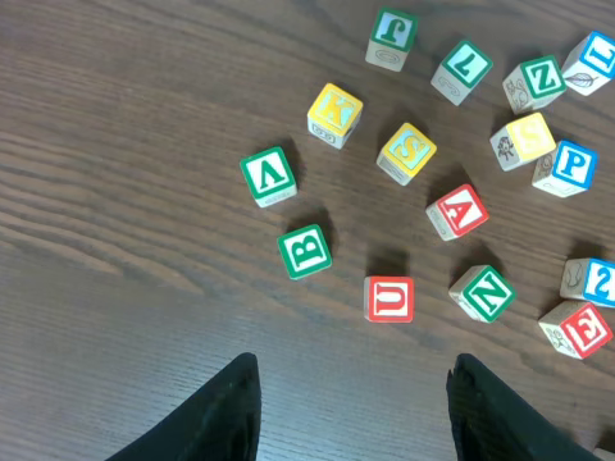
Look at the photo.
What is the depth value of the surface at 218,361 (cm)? 30
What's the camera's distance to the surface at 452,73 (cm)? 30
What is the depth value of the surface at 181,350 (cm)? 31
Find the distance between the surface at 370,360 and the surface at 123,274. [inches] 7
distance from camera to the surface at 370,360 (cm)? 30
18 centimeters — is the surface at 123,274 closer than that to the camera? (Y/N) N.
